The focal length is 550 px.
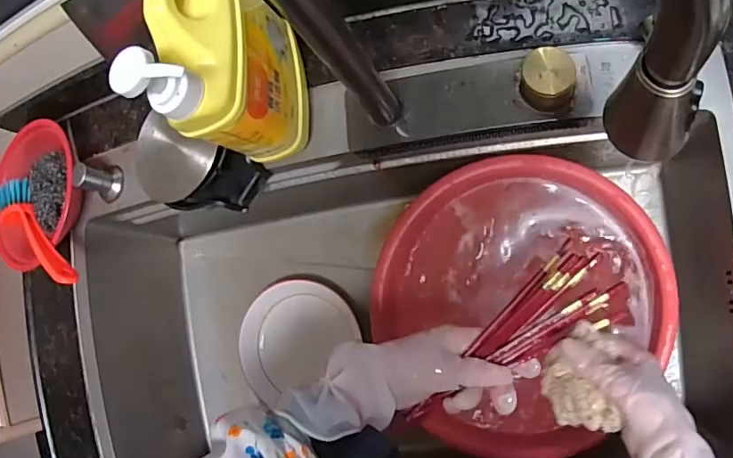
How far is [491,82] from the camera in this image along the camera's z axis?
47.5cm

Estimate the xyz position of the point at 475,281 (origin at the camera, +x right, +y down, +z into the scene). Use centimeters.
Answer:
(11.8, 5.7, 58.5)

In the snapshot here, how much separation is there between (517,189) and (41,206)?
0.554 m

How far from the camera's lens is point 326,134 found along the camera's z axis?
1.722ft

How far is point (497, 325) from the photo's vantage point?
1.544ft

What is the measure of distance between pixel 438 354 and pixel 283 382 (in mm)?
326

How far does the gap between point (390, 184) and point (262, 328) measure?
0.878 feet

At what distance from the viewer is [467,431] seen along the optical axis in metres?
0.515

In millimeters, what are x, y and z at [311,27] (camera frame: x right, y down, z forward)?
(-38, -120, 312)

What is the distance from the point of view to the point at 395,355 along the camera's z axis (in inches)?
17.46

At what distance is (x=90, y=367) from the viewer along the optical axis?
1.952 ft

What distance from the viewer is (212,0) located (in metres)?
0.370

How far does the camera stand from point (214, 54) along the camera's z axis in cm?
36.0

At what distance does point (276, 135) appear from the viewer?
45.6 cm

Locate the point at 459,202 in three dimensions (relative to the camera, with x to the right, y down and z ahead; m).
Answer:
(0.102, -0.029, 0.599)
